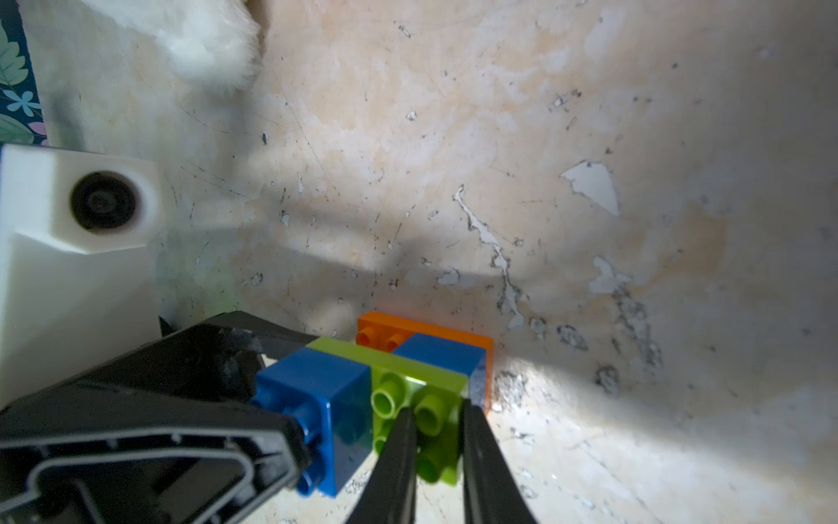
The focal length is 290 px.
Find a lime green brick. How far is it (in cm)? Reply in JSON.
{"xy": [408, 383], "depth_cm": 9.0}
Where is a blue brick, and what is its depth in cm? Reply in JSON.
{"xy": [318, 386], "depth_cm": 9.1}
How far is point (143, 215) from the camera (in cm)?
10.9
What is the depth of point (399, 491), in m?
0.066
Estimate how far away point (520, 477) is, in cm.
11.5
